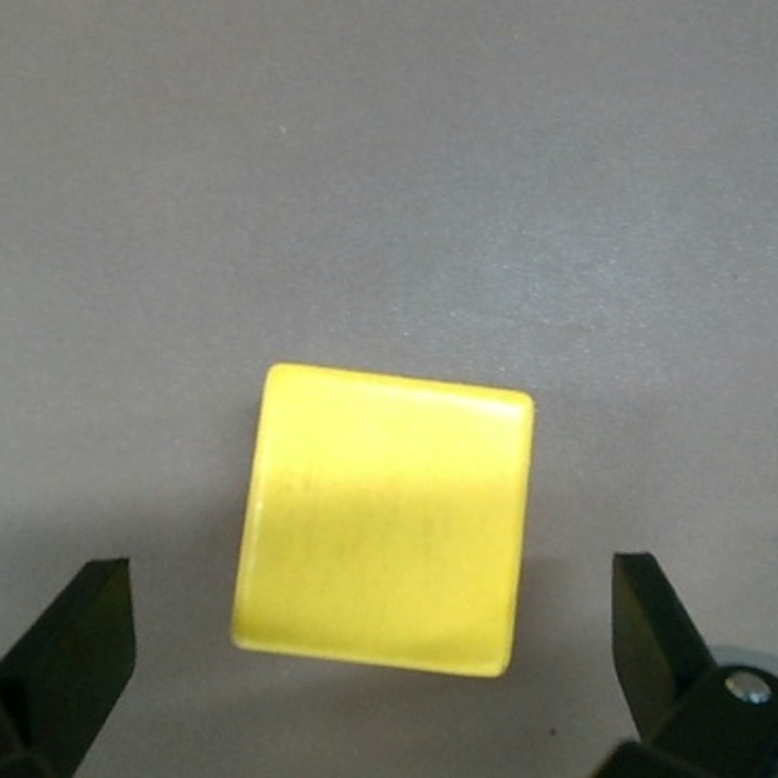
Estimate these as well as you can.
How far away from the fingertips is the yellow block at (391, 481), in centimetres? 3.4 centimetres
